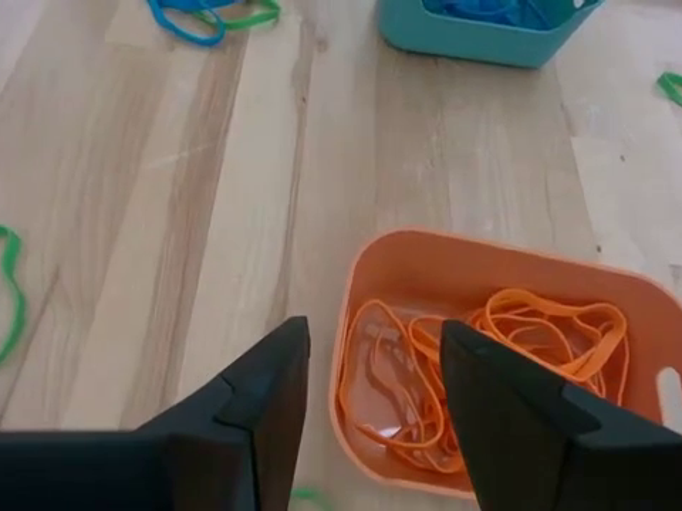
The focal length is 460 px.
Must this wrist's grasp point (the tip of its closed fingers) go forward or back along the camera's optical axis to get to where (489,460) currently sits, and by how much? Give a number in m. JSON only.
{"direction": "back", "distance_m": 0.028}

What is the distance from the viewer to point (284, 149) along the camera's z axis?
0.286 m

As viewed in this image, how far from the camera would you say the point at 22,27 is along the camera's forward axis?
302 millimetres

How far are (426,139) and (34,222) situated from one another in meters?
0.236

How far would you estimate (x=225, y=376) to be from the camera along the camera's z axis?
0.237ft

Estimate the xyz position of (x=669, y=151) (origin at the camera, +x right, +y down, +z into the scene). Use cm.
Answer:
(23.9, -7.6, 33.5)

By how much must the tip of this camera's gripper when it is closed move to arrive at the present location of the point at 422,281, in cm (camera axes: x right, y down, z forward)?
(3.1, -0.6, 11.7)

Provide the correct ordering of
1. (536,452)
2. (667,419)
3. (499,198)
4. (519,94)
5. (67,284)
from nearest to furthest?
1. (536,452)
2. (667,419)
3. (67,284)
4. (499,198)
5. (519,94)

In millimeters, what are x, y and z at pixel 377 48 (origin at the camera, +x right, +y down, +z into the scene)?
(27, -153, 341)

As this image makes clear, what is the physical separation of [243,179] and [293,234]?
47mm

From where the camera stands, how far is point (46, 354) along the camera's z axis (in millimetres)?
211

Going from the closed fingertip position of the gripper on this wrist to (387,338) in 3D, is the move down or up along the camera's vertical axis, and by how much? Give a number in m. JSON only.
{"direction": "down", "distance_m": 0.022}

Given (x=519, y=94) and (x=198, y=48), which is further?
(x=519, y=94)

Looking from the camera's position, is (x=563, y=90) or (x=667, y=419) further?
(x=563, y=90)

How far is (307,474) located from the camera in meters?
0.204

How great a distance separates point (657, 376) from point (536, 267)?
0.244 feet

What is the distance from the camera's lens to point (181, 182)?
264 millimetres

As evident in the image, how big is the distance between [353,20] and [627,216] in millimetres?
241

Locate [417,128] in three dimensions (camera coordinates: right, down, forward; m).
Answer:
(0.051, -0.085, 0.310)

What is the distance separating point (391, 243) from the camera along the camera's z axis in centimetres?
20.1

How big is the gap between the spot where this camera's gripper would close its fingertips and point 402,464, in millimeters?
122

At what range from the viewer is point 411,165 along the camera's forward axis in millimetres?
294

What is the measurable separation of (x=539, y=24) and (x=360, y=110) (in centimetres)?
17.1

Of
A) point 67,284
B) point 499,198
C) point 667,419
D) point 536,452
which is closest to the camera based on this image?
point 536,452

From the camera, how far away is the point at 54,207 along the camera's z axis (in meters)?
0.246
